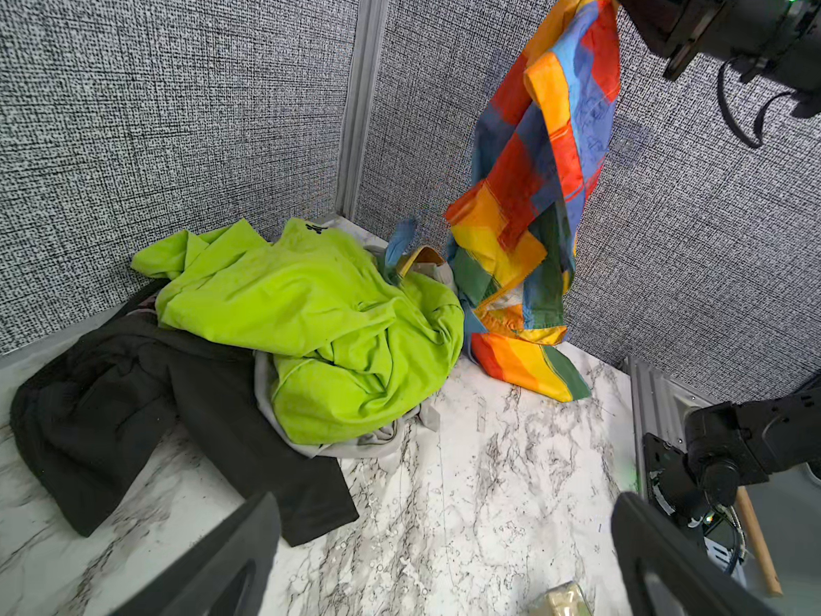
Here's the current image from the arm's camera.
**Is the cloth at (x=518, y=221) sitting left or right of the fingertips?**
right

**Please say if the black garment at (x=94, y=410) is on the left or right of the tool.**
left

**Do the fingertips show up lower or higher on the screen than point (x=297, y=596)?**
higher

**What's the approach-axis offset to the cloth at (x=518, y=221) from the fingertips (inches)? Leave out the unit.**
13.9

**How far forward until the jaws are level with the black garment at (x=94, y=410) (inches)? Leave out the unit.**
6.9

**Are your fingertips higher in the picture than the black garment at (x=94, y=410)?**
no

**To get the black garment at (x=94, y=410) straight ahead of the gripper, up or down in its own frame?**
down

